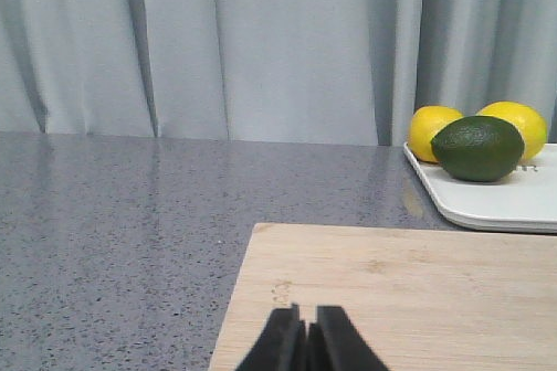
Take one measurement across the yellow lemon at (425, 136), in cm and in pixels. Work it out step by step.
Real size ~ 6.3 cm
Endpoints: (415, 156), (443, 106)
Size in pixels = sqrt((443 - 415)**2 + (156 - 106)**2) = 57 px
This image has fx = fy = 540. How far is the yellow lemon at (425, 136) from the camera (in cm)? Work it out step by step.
Depth = focal length * real size / size in pixels = 540 * 6.3 / 57 = 59.7 cm
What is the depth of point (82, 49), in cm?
63.7
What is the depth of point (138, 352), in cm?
26.6
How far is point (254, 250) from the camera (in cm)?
34.4
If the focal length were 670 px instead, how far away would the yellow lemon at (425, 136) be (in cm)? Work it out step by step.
Depth = focal length * real size / size in pixels = 670 * 6.3 / 57 = 74.1 cm
